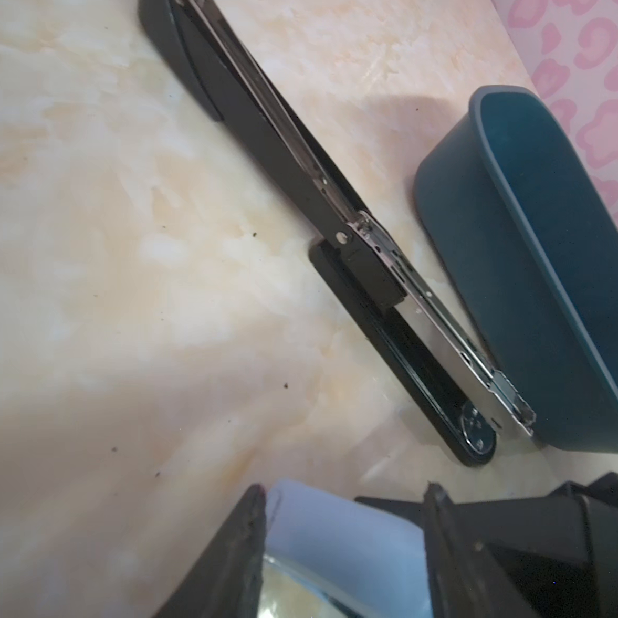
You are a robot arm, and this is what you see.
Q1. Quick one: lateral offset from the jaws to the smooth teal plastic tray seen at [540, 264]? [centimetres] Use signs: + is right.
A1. 11.2

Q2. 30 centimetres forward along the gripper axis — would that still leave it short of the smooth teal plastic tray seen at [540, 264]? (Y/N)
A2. N

